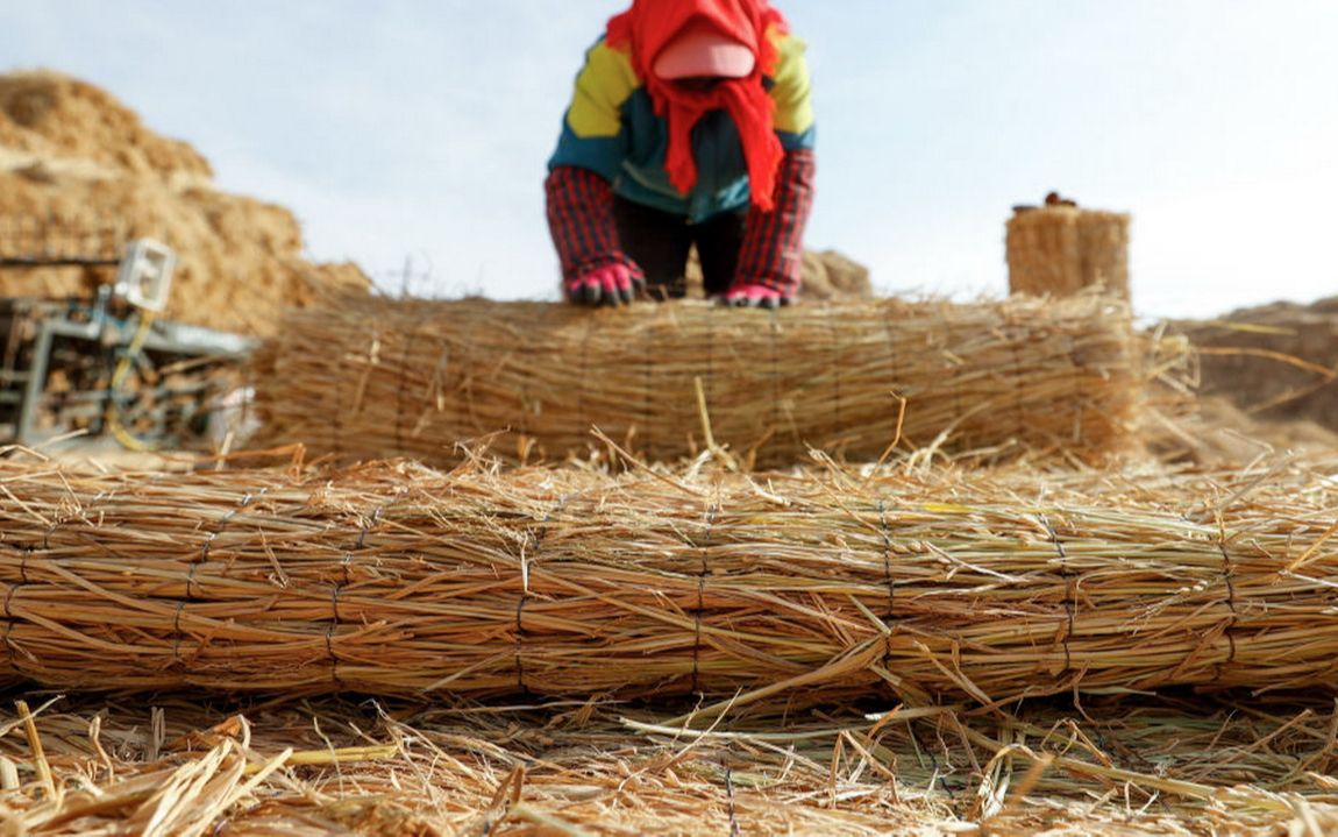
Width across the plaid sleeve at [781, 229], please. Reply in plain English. Just about 13 cm.
